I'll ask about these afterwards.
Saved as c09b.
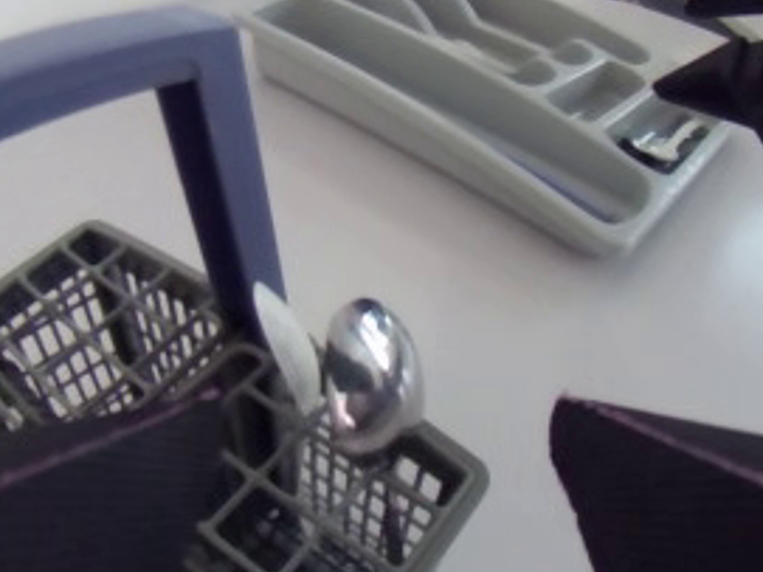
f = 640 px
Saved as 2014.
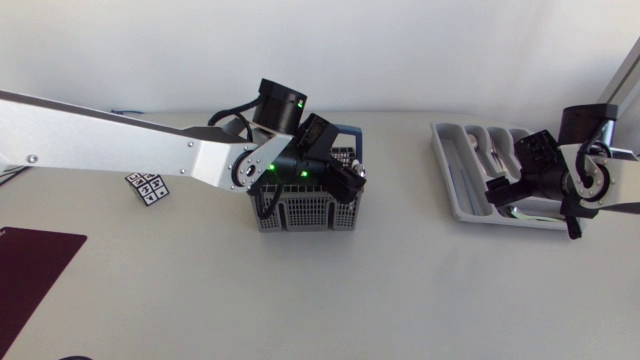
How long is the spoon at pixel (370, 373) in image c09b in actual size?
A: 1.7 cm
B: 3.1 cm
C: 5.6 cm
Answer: B
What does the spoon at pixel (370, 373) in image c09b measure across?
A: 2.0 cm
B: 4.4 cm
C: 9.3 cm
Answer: A
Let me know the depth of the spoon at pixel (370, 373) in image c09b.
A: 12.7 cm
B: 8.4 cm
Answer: A
